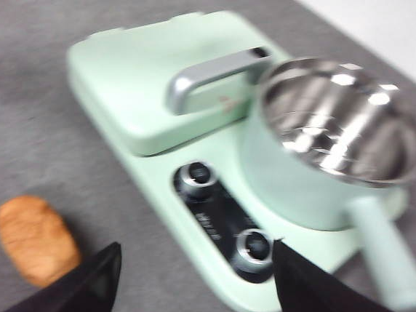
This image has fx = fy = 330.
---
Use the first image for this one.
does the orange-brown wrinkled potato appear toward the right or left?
Left
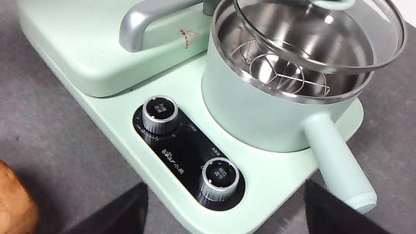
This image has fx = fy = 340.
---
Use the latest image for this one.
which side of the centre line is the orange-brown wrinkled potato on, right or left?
Left
